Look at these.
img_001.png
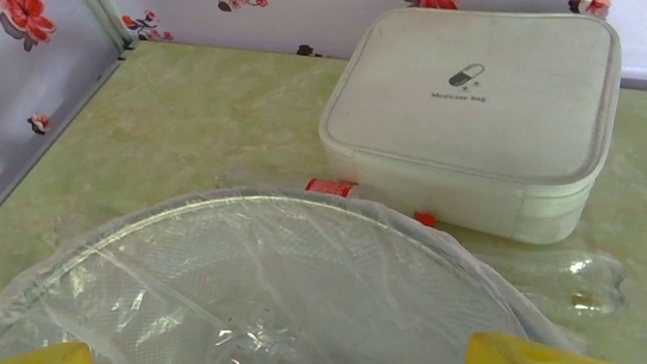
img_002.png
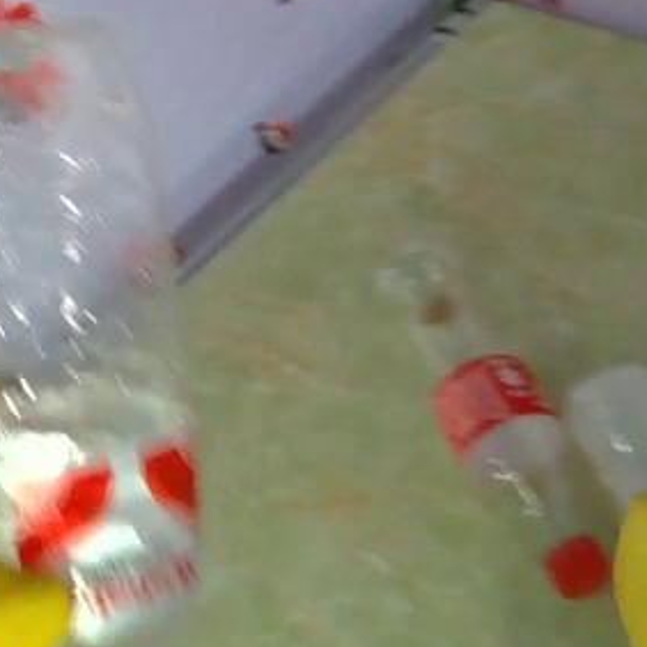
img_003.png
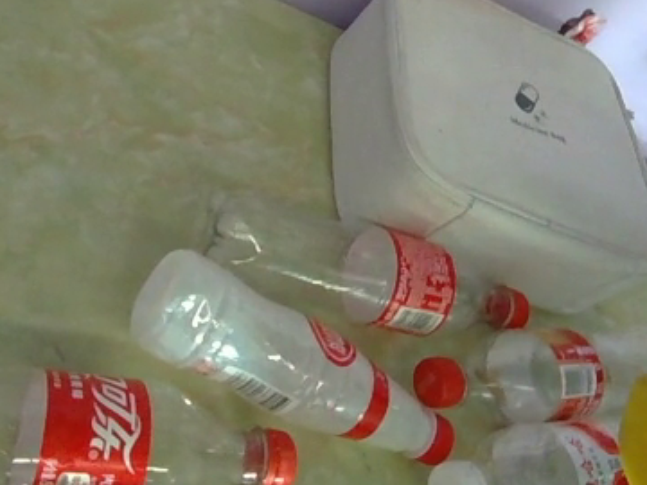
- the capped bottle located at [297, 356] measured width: 5.3 centimeters
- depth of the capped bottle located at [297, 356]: 36.6 centimeters
